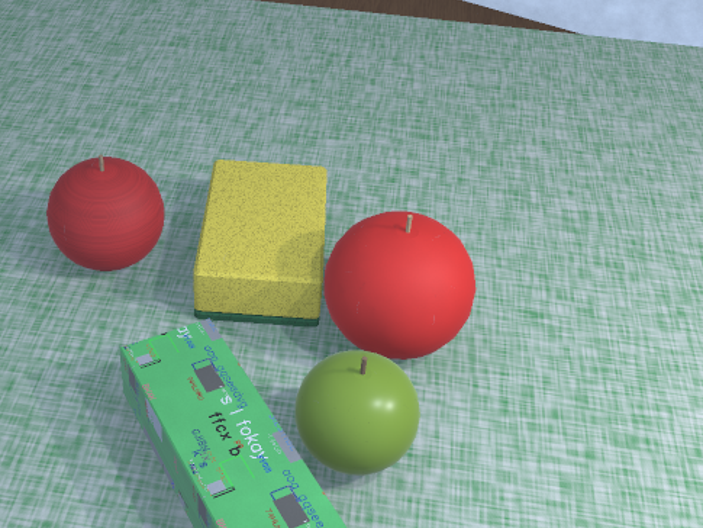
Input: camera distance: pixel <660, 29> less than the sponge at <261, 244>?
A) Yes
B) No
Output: B)
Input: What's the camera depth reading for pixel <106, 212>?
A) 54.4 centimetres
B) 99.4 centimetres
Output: A)
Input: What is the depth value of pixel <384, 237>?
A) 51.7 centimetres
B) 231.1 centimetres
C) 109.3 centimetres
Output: A)
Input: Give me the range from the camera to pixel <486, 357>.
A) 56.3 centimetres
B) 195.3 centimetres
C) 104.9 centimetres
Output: A)
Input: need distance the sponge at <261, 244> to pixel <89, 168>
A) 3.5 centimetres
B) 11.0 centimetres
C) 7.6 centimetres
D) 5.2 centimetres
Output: B)
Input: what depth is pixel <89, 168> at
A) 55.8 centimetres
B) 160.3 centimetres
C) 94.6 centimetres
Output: A)
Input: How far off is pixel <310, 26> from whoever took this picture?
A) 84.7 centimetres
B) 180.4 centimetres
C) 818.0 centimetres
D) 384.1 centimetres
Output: A)
